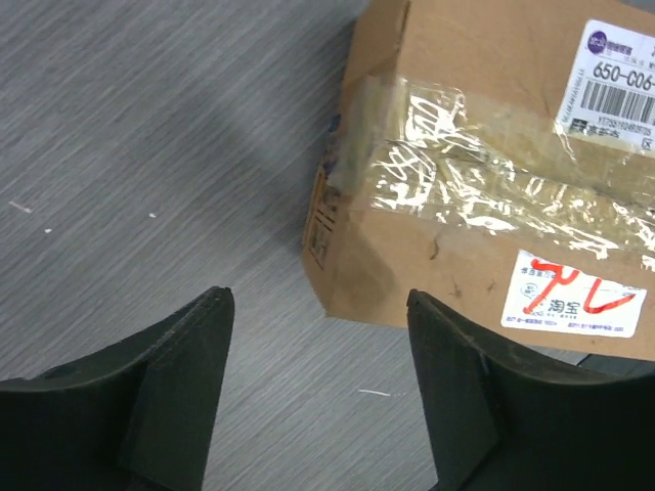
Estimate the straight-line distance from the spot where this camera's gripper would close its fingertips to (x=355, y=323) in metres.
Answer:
0.125

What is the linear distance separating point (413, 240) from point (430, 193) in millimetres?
20

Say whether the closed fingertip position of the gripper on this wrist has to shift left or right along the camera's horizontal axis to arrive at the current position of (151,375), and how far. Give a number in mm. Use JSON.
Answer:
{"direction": "left", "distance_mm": 31}

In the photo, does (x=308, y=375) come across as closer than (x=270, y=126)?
No

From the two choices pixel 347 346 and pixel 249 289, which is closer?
pixel 249 289

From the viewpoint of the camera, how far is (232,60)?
0.219 m

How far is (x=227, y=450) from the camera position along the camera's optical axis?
0.887 ft

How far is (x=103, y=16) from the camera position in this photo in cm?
20.3

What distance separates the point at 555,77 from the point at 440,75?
5.0 centimetres

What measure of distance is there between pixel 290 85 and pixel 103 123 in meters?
0.103

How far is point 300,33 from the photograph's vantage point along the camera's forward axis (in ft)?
0.731

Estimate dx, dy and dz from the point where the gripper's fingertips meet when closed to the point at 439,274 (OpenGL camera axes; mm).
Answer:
(50, 7, -18)

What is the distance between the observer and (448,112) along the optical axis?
15.3 centimetres

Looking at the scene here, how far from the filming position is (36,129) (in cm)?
20.8

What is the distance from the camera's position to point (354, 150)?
16.4 cm

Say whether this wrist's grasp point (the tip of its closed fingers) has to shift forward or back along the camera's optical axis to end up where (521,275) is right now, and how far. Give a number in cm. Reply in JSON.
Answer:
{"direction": "forward", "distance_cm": 2.6}

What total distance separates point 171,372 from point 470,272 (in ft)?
0.415

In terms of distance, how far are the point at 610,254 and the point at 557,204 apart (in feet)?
0.130

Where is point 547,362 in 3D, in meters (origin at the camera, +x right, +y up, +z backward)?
(0.044, -0.023, -0.081)

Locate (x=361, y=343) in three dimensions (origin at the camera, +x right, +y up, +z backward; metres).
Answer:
(0.023, -0.065, -0.272)

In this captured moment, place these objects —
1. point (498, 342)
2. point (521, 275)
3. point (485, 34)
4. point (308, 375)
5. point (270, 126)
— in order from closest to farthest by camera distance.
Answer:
point (498, 342) → point (485, 34) → point (521, 275) → point (270, 126) → point (308, 375)

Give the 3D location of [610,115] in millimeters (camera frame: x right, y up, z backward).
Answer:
(119, 56, -167)

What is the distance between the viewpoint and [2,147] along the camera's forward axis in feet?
0.680

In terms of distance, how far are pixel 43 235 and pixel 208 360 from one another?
0.545 ft

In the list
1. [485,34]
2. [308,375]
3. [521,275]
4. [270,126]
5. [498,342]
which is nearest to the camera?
[498,342]

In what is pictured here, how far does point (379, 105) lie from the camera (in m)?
0.152

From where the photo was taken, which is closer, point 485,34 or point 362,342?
point 485,34
